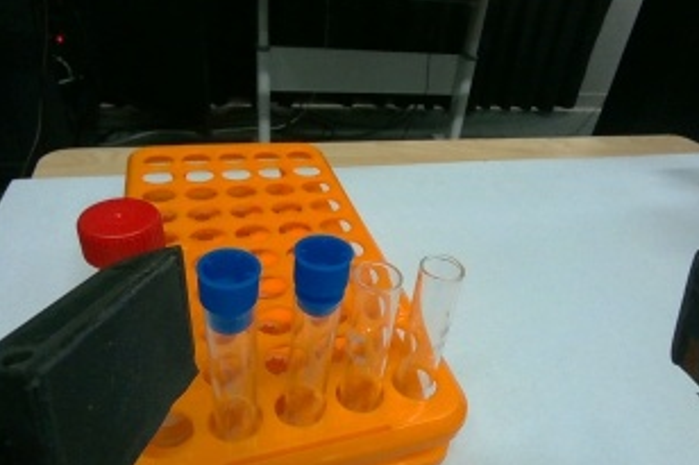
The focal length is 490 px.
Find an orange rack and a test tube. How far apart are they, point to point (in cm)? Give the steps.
Orange rack: pixel (250, 196), depth ≈ 30.1 cm
Test tube: pixel (441, 275), depth ≈ 17.2 cm
Difference across the image ≈ 11.0 cm
Depth difference = 30.1 − 17.2 = 12.9 cm
Total distance = √(difference across the image² + depth difference²) = √(11.0² + 12.9²) = 17.0 cm
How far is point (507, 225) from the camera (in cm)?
39.7
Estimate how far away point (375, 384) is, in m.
0.175
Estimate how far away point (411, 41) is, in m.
2.018
